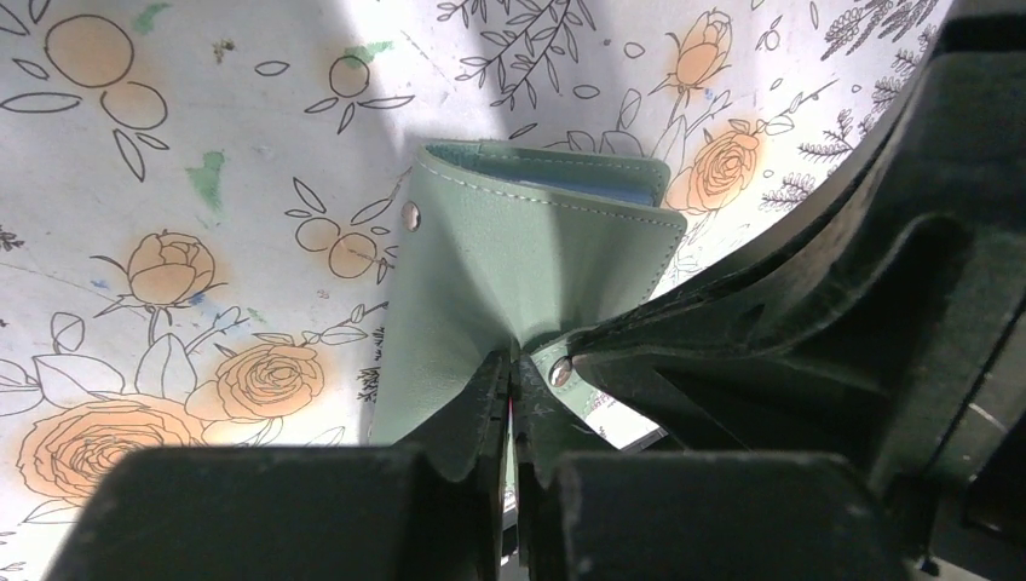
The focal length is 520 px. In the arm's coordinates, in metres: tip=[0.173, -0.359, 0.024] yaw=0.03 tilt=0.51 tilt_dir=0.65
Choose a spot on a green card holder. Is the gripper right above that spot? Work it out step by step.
Green card holder: at (540, 242)
Where the gripper would land: (488, 333)
Offset right in the image ≈ 0.008 m
Offset up in the image ≈ 0.038 m
Image right, in the arm's axes = (cos(yaw), sin(yaw)) = (cos(0.03), sin(0.03)) = (1.000, 0.030)
Image up, in the arm's axes = (-sin(yaw), cos(yaw)) = (-0.030, 1.000)
Move = offset right · image right + offset up · image up = 0.008 · (1.000, 0.030) + 0.038 · (-0.030, 1.000) = (0.007, 0.038) m
New position = tip + move = (0.173, -0.359) + (0.007, 0.038) = (0.180, -0.321) m
Length of the move = √(0.007² + 0.038²) = 0.039 m
Lined up (within 0.02 m)? 0.039 ≥ 0.02, so no
